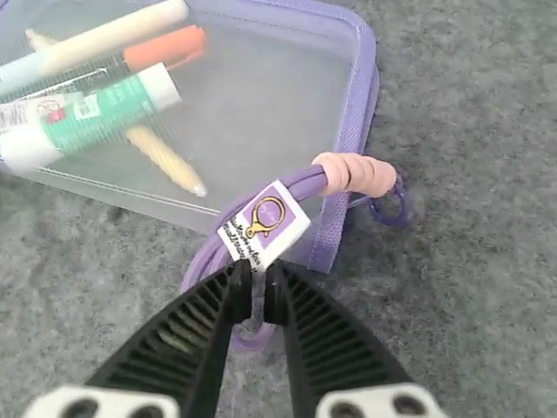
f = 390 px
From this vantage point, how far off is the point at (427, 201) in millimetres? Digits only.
195
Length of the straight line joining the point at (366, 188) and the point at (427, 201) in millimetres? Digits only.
51
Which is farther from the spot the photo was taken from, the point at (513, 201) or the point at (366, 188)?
point at (513, 201)
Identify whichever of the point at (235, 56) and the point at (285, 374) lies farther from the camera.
point at (235, 56)
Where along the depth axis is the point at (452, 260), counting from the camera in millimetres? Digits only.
183
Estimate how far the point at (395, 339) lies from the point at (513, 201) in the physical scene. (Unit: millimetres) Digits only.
90
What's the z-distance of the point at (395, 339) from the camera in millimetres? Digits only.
172
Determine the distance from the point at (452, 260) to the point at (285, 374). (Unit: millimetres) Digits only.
92
